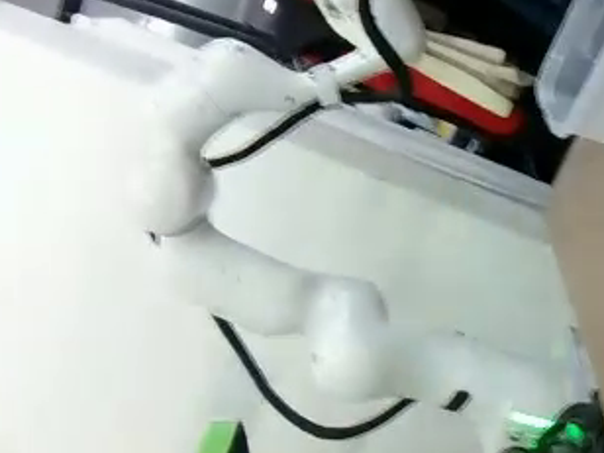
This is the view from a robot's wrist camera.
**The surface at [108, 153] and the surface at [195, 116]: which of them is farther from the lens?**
surface at [108, 153]

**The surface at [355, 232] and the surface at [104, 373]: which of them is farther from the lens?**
surface at [104, 373]

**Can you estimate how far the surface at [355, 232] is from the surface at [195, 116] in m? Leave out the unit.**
1.20

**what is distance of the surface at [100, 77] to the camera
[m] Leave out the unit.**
2.04

